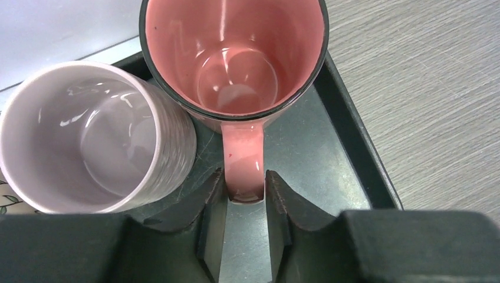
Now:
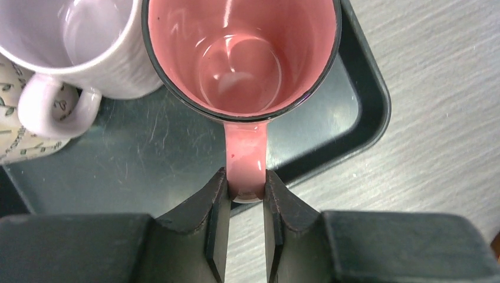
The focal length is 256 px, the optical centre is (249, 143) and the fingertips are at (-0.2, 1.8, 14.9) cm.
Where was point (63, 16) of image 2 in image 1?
[82, 123]
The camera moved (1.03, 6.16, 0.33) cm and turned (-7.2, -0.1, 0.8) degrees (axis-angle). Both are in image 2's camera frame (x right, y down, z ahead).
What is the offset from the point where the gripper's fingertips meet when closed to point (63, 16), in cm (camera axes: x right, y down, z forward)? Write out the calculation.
Same point in image 1: (82, 123)
Lens distortion: small
Without the rotation = (82, 123) rotated by (7.2, 0.1, -0.8) degrees = (79, 93)
Disparity in y = 93 − 16 = 77 px
Pixels from centre = 93 − 143 = -50 px
Depth = (focal length × move down − pixels from centre × move ahead) / disparity = (256 × 6.16 − (-50) × 0.33) / 77 = (1576.96 − (-16.5)) / 77 = 1593.46 / 77 = 20.7 cm
Right of the camera ≈ -15.3 cm
Down from the camera ≈ -10.3 cm
Offset = (right, down, depth) − fingertips = (-15.3, -10.3, 20.7) − (-0.2, 1.8, 14.9) = (-15.1, -12.1, 5.8) cm
Between the fingers? no
